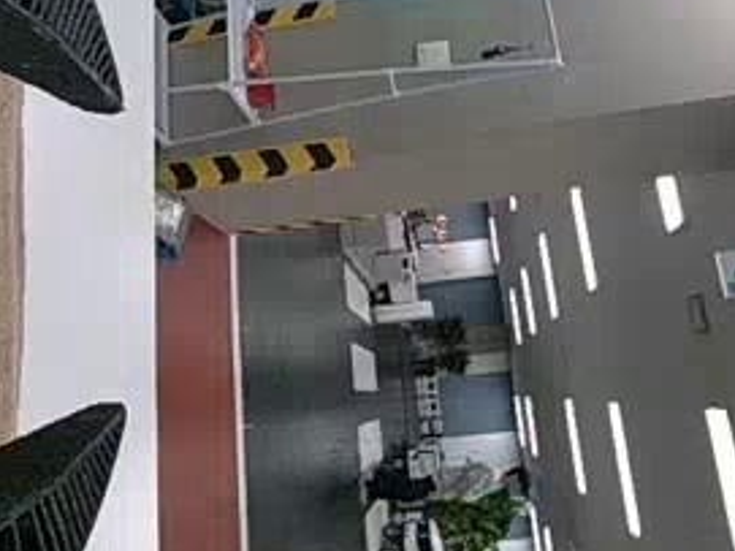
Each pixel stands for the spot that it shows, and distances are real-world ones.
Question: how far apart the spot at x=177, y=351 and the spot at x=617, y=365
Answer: In the real scene, the spot at x=177, y=351 and the spot at x=617, y=365 are separated by 4.71 meters, point to point.

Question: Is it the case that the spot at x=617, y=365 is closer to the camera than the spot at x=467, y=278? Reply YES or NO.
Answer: YES

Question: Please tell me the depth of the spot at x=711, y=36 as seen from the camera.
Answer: Seen from the camera, the spot at x=711, y=36 lies at a depth of 2.09 meters.

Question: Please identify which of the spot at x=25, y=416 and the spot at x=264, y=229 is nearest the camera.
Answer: Between the spot at x=25, y=416 and the spot at x=264, y=229, the one that comes first in depth is the spot at x=25, y=416.

